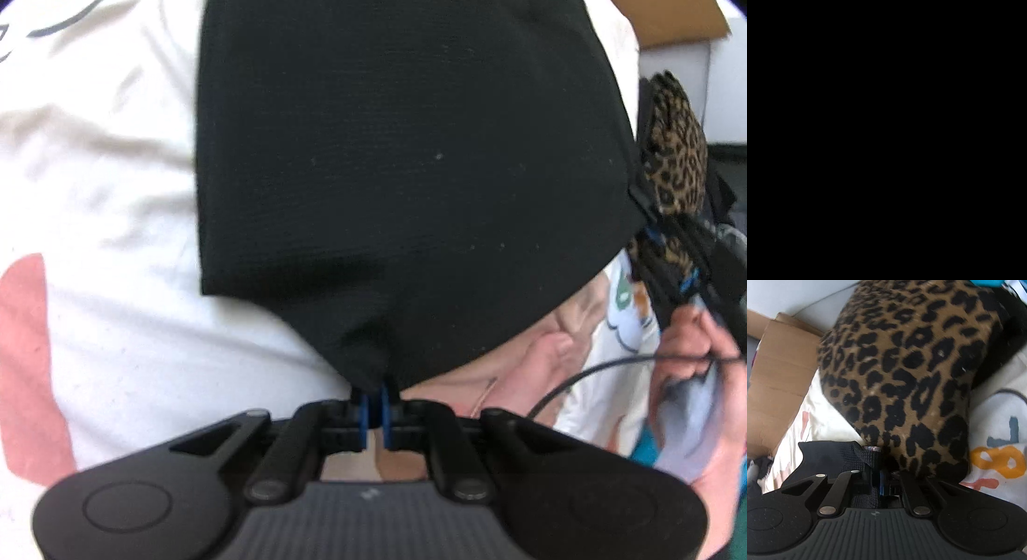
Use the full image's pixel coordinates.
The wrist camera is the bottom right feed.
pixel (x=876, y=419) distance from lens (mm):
150
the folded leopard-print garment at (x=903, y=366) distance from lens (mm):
121
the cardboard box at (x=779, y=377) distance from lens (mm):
383
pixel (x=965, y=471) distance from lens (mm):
105
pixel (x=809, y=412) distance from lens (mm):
375
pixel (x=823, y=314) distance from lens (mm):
311
